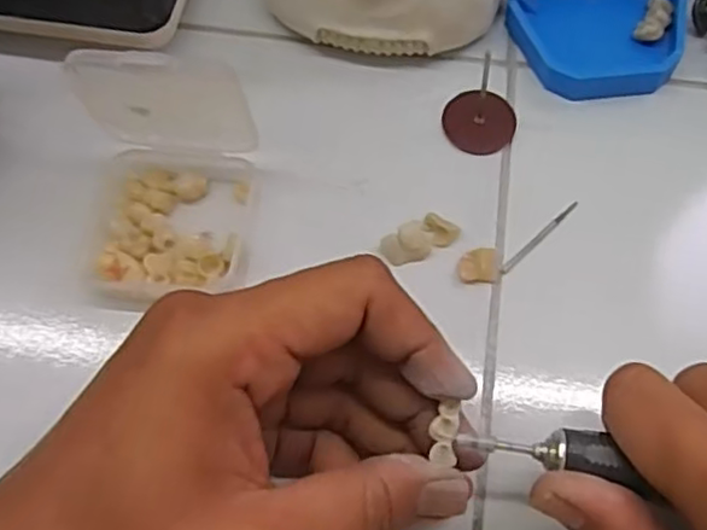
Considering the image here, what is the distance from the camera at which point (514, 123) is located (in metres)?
0.306

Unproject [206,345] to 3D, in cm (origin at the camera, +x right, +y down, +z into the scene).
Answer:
(-3.6, 2.0, 20.2)

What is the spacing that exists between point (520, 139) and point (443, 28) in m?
0.056

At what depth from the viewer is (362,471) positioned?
0.223m

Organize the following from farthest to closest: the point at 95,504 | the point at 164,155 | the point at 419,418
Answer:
the point at 164,155 > the point at 419,418 > the point at 95,504

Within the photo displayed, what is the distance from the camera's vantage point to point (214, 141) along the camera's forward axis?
11.22 inches

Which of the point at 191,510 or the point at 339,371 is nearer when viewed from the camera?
the point at 191,510

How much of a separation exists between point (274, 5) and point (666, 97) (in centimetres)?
17.5

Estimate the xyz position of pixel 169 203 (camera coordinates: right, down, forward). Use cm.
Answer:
(-6.9, -2.5, 30.1)

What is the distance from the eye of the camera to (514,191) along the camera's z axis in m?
0.299

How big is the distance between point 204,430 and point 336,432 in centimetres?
5.9

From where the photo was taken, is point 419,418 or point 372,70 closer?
point 419,418

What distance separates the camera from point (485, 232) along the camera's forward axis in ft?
0.958

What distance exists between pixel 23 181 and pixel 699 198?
0.299 m

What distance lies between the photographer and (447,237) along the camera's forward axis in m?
0.288

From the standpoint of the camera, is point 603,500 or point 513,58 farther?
point 513,58

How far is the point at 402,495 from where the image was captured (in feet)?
0.734

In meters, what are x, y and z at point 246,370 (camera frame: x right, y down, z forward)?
(-0.026, 0.027, 0.204)

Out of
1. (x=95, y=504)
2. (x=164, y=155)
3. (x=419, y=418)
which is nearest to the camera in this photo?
(x=95, y=504)

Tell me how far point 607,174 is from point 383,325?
145 mm

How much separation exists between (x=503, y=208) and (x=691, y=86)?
0.107m

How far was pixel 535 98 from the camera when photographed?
0.314m

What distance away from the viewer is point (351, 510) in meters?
0.215
